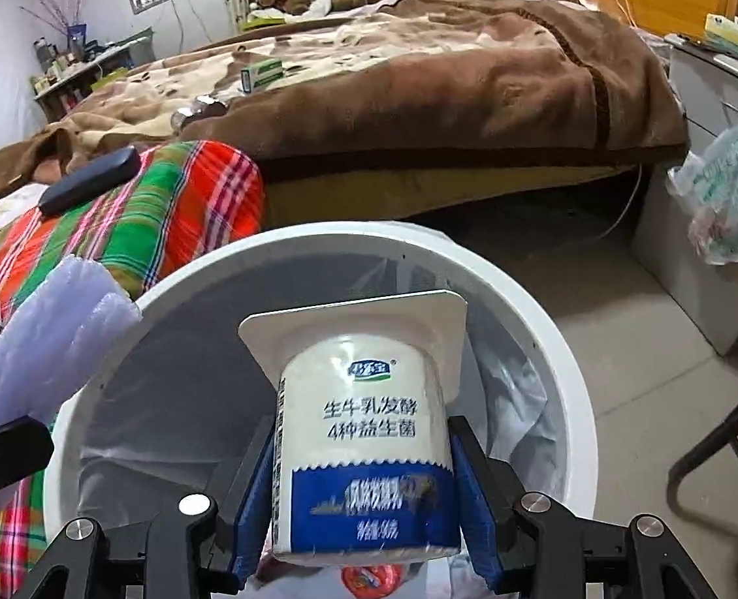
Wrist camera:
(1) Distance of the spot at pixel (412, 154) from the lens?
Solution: ~0.617 metres
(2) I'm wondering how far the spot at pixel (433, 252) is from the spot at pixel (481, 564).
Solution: ~0.151 metres
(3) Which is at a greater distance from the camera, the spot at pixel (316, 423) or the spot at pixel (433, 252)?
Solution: the spot at pixel (433, 252)
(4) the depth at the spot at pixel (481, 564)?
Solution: ~0.067 metres
